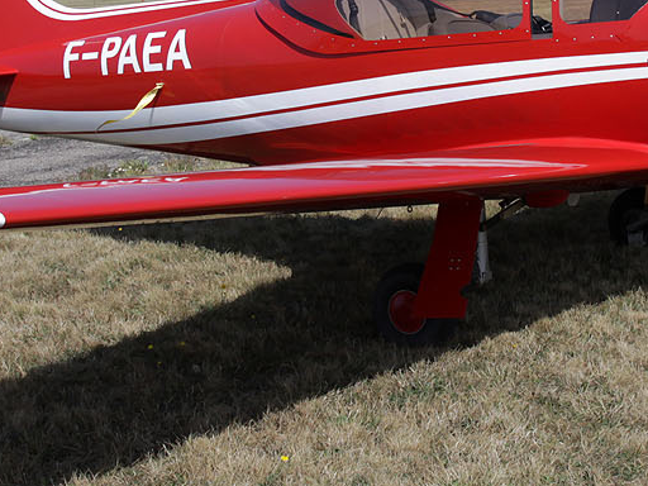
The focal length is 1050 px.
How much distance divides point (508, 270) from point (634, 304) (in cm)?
100

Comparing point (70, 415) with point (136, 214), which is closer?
point (136, 214)

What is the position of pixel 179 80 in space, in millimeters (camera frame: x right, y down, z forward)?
(-835, -951, 6136)

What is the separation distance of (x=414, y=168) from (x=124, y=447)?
1715 millimetres

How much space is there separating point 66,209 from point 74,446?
1.13 metres

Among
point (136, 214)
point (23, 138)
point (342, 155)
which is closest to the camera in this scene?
point (136, 214)

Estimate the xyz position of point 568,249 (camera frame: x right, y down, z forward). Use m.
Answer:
(1.59, 0.05, 6.73)

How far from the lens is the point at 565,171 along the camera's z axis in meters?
4.58

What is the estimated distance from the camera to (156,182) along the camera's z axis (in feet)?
14.4

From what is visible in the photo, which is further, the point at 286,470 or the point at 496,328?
the point at 496,328

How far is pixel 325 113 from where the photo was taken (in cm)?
558

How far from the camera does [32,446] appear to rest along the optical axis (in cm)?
441

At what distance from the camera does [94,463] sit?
13.9 ft

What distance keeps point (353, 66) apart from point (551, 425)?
2.17m

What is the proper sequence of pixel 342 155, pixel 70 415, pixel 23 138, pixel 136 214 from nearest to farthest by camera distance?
pixel 136 214, pixel 70 415, pixel 342 155, pixel 23 138

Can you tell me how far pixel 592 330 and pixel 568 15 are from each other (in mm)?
1579

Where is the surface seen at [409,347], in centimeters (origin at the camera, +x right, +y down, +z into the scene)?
(43, 51, 522)

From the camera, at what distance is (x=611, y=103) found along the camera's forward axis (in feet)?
15.9

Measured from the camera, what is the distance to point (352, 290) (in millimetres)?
6240

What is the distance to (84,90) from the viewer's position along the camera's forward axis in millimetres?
6584

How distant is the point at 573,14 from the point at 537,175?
0.90 meters

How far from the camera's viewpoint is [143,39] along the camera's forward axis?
6305 mm

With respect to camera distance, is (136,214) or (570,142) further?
(570,142)
